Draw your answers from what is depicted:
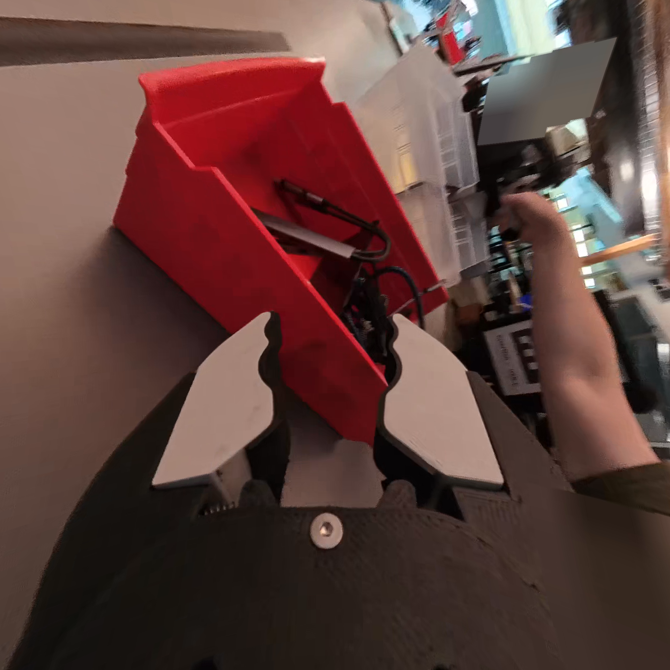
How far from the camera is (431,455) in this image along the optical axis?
0.066 metres

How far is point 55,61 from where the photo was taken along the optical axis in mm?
176

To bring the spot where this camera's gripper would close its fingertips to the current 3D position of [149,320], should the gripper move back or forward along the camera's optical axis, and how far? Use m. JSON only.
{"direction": "forward", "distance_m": 0.037}

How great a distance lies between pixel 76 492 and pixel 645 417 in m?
5.514

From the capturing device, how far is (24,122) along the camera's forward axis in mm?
156

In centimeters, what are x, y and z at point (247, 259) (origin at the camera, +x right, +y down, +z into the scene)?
(-4.7, -4.0, 15.1)

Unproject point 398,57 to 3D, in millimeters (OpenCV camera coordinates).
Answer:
(296, -1293, 1308)

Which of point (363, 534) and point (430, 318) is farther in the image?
point (430, 318)

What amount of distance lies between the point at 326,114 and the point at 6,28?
210 millimetres

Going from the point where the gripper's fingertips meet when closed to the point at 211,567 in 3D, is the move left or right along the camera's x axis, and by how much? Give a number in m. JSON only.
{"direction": "left", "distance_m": 0.020}

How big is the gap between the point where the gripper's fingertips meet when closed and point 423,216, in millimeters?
298

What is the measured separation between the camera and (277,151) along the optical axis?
294mm

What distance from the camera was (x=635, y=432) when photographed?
38.0 centimetres

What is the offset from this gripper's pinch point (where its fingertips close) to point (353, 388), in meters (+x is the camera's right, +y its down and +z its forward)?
(0.014, 0.049, 0.064)

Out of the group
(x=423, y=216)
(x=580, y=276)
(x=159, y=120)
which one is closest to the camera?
(x=159, y=120)

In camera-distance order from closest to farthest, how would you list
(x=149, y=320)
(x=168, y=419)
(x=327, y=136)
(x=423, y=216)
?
(x=168, y=419), (x=149, y=320), (x=327, y=136), (x=423, y=216)

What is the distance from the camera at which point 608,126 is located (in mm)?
4585

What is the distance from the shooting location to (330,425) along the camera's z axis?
0.918 ft

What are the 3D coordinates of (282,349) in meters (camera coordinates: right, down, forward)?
(-0.039, 0.011, 0.208)

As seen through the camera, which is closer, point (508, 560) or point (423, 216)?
point (508, 560)

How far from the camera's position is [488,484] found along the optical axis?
0.200 feet

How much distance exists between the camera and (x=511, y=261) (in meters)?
4.242

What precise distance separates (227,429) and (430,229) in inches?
14.78

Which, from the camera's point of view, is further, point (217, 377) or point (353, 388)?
point (353, 388)

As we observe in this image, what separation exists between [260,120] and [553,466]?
295 millimetres

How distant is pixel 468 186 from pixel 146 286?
1.708ft

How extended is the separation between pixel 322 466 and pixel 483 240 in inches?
19.10
